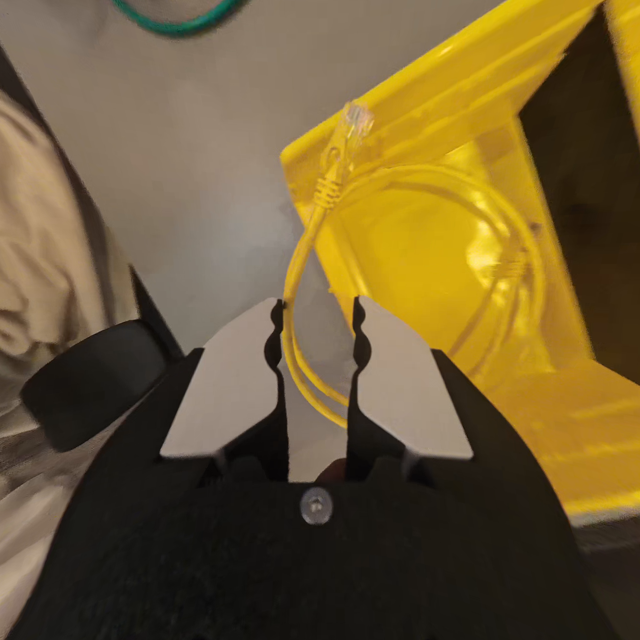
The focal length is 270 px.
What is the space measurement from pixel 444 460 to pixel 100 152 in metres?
0.352

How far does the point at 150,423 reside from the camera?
0.068m

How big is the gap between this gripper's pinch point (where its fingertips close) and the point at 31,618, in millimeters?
124

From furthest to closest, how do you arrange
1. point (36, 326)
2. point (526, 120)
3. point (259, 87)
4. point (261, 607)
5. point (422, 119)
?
1. point (36, 326)
2. point (259, 87)
3. point (526, 120)
4. point (422, 119)
5. point (261, 607)

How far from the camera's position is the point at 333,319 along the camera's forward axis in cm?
23.8

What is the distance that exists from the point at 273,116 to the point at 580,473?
0.306 metres

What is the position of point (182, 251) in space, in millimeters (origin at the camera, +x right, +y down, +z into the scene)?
(-130, -65, 254)

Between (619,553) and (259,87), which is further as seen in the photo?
(619,553)

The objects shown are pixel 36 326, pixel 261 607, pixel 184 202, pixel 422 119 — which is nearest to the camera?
pixel 261 607

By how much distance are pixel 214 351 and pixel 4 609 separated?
32.6cm

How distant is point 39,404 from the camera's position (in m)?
0.321

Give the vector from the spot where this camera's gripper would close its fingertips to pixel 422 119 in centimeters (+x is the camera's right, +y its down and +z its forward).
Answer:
(5.3, -9.3, -0.6)

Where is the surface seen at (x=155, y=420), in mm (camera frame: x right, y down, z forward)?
(-42, 26, 68)

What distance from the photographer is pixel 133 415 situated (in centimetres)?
6.9

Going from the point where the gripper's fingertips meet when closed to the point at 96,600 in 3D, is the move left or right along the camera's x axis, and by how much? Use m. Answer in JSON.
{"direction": "left", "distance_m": 0.031}

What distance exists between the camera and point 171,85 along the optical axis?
0.223 m

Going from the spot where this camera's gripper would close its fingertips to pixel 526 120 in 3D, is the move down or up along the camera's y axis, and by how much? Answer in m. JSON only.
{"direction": "up", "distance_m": 0.113}

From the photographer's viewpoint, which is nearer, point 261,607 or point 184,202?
point 261,607

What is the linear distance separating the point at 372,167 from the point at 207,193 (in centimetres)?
14.8

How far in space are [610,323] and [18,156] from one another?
55.8cm

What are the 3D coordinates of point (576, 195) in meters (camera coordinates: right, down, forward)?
(0.144, -0.070, 0.151)

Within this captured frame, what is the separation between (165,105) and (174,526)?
30.2cm

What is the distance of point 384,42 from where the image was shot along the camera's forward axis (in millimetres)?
186

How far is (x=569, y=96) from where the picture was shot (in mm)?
131

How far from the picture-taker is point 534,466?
59 mm

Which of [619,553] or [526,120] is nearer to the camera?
[526,120]

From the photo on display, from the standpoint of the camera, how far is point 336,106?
201mm
